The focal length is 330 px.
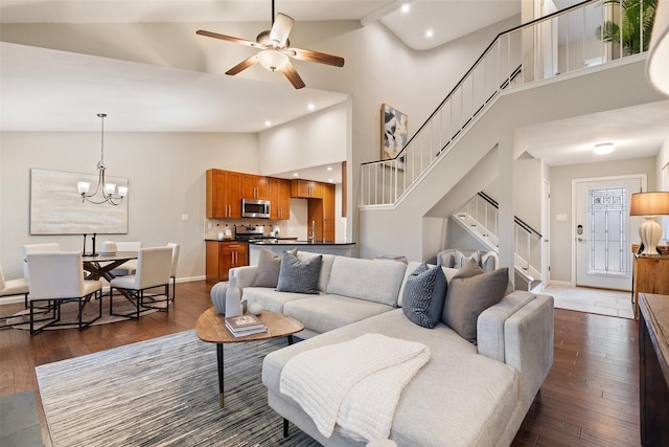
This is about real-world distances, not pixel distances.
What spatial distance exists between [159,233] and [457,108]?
20.8 ft

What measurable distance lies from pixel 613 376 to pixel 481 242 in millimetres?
3319

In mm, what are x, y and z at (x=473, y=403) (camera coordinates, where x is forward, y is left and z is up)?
(1342, -562, -730)

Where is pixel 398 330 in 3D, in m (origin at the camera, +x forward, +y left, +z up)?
(2.18, -0.42, -0.70)

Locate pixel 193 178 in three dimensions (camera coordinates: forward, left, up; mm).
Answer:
(6734, 2863, 915)

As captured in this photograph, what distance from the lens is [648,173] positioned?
5.35 meters

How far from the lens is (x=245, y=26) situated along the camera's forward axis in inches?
170

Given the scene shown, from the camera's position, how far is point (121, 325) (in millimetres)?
3787

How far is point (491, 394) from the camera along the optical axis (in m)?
1.44

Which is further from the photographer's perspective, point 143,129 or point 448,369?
point 143,129

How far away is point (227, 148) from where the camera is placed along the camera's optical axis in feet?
23.5

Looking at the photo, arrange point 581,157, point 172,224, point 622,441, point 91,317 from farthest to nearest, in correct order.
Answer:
1. point 172,224
2. point 581,157
3. point 91,317
4. point 622,441

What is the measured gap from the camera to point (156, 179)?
6277mm

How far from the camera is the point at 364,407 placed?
1329mm

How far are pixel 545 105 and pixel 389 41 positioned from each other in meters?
3.71

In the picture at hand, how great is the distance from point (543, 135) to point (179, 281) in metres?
6.54

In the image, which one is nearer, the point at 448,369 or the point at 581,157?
the point at 448,369

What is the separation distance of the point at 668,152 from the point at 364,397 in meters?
4.85

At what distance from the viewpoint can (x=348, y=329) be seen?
2.18 m

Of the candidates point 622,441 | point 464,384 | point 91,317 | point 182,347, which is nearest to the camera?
point 464,384

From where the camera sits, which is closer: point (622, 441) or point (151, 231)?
point (622, 441)

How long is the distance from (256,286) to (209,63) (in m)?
2.79

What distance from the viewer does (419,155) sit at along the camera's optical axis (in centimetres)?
674
